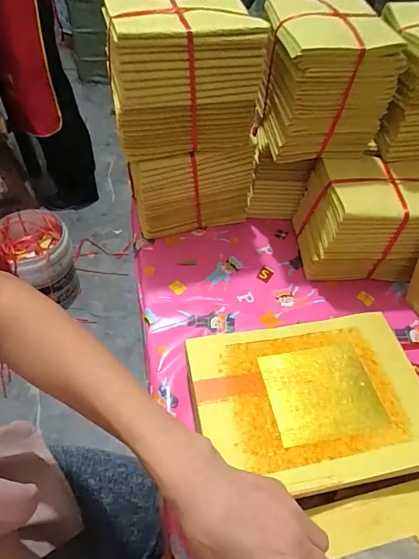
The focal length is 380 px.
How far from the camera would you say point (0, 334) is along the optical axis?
302mm

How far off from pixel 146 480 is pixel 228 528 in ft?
1.097

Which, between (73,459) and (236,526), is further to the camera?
(73,459)

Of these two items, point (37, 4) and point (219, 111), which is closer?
point (219, 111)

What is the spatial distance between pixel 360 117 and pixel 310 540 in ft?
1.364

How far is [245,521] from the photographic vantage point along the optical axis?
0.838 ft

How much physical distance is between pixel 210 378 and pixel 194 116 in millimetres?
291

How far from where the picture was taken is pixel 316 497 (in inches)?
13.72

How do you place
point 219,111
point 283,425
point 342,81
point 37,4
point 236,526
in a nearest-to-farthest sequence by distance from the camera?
point 236,526 < point 283,425 < point 342,81 < point 219,111 < point 37,4

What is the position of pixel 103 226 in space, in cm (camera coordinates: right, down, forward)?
(-44.7, -22.7, 159.0)

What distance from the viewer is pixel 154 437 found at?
277 mm

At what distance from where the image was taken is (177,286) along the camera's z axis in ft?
1.687

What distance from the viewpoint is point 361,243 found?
0.463 meters

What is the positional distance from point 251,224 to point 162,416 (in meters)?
0.371

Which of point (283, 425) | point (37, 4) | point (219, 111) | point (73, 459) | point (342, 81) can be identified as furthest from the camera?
point (37, 4)

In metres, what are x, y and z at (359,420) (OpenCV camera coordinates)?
(0.140, 0.131, 0.353)

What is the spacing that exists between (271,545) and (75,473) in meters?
0.347

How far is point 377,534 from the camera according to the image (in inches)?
12.84

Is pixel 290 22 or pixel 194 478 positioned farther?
pixel 290 22

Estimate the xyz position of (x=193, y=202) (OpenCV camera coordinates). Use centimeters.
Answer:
(-2.2, -10.9, 53.1)

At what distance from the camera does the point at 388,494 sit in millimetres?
343

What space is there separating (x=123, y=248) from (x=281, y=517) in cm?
134.3

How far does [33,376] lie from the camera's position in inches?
12.22
